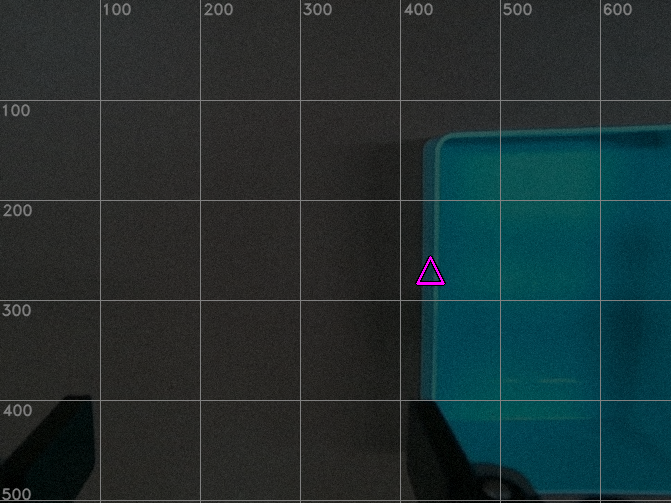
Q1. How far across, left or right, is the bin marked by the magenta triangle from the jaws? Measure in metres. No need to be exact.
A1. 0.13 metres right.

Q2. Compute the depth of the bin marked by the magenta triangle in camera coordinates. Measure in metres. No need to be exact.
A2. 0.46 metres.

